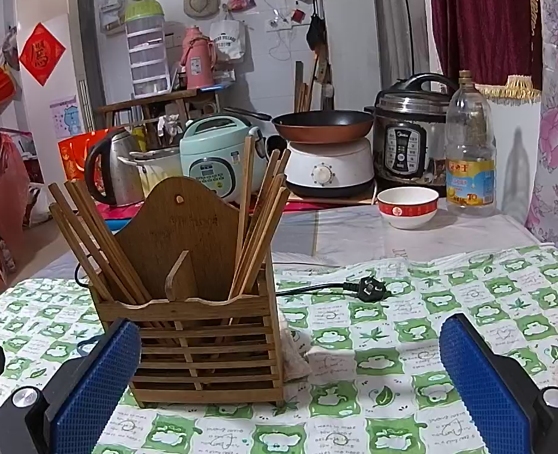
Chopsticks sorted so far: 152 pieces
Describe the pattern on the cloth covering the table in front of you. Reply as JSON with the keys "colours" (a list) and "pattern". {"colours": ["green", "white"], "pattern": "checked squares with apple and leaf shapes"}
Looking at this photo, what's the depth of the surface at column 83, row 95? 210.5 centimeters
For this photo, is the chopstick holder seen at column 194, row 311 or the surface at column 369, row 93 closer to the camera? The chopstick holder seen at column 194, row 311
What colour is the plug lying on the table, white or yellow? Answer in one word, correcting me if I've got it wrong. Black
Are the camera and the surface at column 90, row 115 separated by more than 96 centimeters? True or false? True
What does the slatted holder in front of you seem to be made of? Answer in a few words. Wood or bamboo
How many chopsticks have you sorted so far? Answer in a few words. 152 pieces
